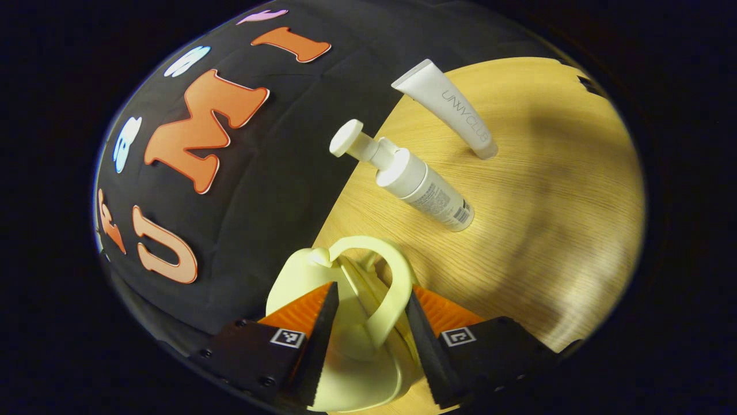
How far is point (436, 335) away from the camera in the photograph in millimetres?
65

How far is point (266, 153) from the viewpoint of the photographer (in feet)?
1.439

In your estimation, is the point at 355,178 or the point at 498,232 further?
the point at 355,178

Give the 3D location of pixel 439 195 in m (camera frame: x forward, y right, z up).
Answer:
(0.149, 0.062, 0.014)

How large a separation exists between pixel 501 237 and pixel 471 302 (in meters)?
0.086

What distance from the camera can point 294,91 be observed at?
0.399m

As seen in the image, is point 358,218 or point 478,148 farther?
point 358,218

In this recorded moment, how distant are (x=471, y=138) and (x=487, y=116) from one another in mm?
138

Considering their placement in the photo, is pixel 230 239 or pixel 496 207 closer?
pixel 496 207

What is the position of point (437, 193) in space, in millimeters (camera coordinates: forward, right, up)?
(147, 60, 15)

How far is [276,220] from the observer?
0.509 metres

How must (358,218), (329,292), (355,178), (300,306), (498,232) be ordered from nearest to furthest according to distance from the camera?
(300,306)
(329,292)
(498,232)
(358,218)
(355,178)

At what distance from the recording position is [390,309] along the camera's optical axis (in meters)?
0.109

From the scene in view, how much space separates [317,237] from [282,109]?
477 millimetres

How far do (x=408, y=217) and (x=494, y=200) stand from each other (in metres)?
0.146

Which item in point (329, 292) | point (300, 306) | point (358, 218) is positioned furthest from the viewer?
point (358, 218)

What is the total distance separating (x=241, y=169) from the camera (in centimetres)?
41.0

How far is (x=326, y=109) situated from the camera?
47.3cm

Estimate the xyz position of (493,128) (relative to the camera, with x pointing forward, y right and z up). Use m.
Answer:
(0.216, 0.203, 0.148)

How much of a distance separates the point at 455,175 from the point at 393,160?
0.162 m

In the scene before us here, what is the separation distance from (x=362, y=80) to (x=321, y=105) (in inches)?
8.16

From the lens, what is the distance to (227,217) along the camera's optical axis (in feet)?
1.375

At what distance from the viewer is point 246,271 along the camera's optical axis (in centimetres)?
48.4
